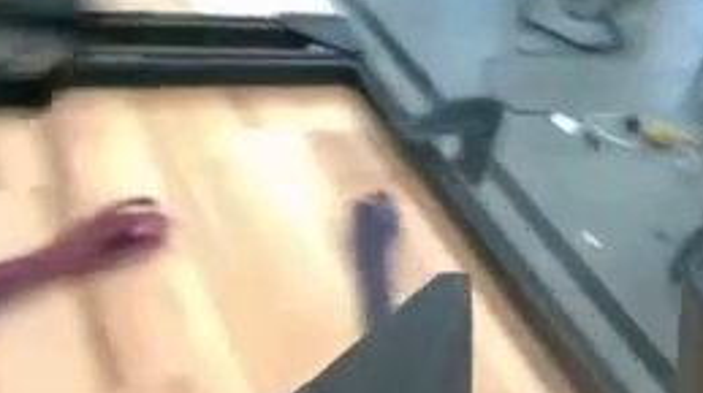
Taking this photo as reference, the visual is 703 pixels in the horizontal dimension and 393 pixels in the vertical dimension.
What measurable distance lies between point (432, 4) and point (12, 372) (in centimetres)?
282.0

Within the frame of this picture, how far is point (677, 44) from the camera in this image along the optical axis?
11.159 ft

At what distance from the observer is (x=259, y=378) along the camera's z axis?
474 millimetres

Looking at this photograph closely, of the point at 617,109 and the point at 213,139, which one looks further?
the point at 617,109

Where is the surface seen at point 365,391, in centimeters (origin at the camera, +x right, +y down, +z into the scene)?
(0.1, 1.6, 7.2)

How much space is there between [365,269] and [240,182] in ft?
0.36

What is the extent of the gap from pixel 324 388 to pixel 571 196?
7.613 feet

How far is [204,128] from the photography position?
635 millimetres

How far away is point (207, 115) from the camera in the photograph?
651mm

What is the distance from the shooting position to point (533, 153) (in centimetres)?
245.6

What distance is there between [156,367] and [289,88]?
299 mm

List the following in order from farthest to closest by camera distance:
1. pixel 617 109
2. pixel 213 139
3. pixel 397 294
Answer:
1. pixel 617 109
2. pixel 213 139
3. pixel 397 294

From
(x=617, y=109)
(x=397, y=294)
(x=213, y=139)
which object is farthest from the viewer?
(x=617, y=109)

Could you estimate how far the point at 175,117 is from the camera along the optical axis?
2.091ft

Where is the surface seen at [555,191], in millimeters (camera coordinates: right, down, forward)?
(550, -14, 2317)

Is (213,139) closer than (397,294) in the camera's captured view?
No

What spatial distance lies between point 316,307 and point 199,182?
0.12m

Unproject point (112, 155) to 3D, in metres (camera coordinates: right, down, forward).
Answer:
(-0.147, -0.027, 0.589)

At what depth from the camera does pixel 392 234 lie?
582mm

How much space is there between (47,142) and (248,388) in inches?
8.74

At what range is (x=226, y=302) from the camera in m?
0.51

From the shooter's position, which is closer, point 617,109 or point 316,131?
point 316,131

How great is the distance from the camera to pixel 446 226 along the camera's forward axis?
61.1cm
